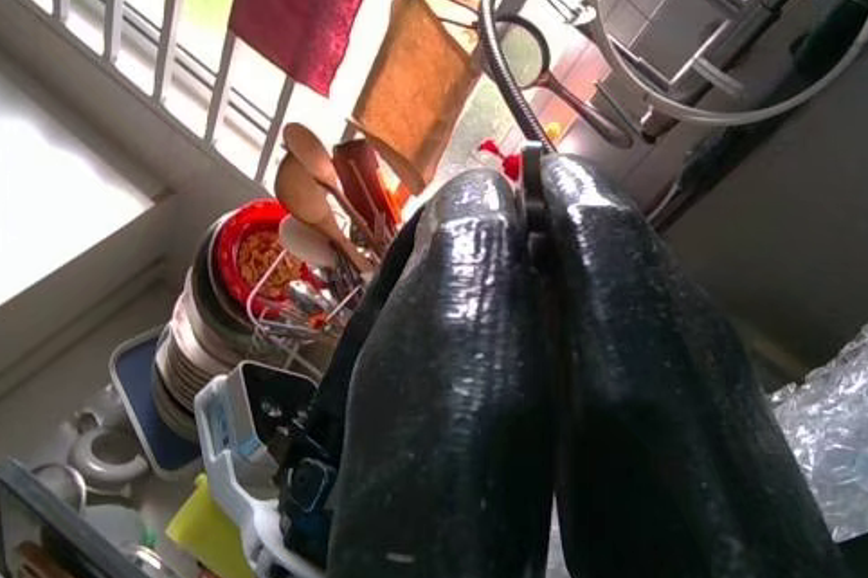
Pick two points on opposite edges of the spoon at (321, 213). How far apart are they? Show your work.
Real size ≈ 12.9 cm
Opposite edges: (278, 170), (355, 247)
Size in pixels = √((355 - 278)² + (247 - 170)²) = 109 px
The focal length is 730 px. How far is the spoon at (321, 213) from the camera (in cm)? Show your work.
Depth = focal length × real size / size in pixels = 730 × 12.9 / 109 = 86.4 cm
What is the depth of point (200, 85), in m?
1.02
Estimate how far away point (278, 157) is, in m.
0.99
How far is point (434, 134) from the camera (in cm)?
84.7
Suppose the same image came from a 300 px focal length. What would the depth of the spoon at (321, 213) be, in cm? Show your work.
Depth = focal length × real size / size in pixels = 300 × 12.9 / 109 = 35.5 cm
